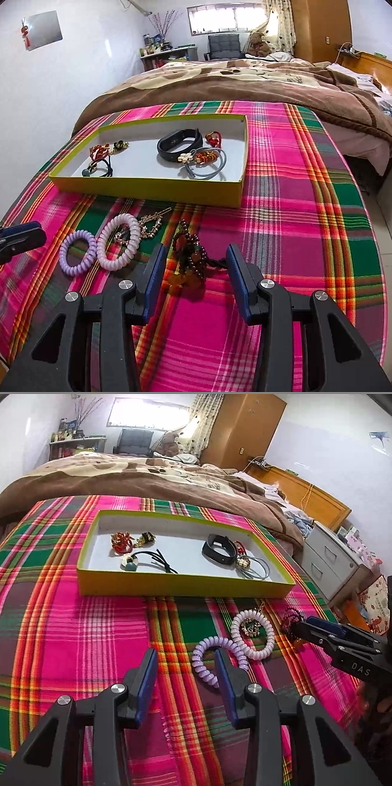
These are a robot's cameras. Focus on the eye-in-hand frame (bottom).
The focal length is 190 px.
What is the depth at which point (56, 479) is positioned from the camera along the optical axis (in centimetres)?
49.9

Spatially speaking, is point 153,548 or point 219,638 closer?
point 219,638

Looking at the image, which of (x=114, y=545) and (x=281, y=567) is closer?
(x=114, y=545)

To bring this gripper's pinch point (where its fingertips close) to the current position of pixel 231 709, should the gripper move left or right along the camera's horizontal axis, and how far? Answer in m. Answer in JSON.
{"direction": "right", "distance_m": 0.022}

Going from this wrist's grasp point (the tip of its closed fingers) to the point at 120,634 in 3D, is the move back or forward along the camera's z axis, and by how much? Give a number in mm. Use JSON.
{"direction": "forward", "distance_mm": 20}

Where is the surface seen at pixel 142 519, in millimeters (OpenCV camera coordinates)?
(-83, -113, 269)

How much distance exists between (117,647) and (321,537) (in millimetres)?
1187

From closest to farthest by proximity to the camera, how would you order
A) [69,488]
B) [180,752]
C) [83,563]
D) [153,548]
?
[180,752] < [83,563] < [153,548] < [69,488]

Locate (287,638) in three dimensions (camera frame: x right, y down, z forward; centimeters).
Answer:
(11.7, 5.9, 21.1)

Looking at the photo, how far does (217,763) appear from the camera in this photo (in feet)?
0.300

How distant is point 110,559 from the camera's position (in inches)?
8.21

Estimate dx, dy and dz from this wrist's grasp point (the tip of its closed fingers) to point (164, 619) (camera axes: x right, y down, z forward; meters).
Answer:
(-0.024, -0.017, 0.048)

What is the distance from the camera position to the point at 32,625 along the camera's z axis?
0.118 meters

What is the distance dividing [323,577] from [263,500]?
69.6cm

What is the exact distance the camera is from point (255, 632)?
196 mm

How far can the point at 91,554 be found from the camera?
204 mm

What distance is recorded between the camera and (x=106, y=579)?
155 millimetres

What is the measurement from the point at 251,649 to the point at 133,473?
0.881m

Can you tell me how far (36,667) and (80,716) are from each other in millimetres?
88

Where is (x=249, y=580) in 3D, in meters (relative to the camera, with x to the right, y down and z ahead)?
(0.062, -0.012, 0.209)

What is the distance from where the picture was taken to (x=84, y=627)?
13.9 centimetres

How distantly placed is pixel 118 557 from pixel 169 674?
0.510ft

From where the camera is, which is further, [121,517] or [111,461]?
[111,461]

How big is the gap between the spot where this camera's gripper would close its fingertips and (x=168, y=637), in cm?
4.0

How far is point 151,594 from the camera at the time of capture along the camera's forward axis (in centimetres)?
18.6

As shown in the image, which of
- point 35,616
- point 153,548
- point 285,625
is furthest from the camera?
point 153,548

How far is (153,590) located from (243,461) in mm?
2462
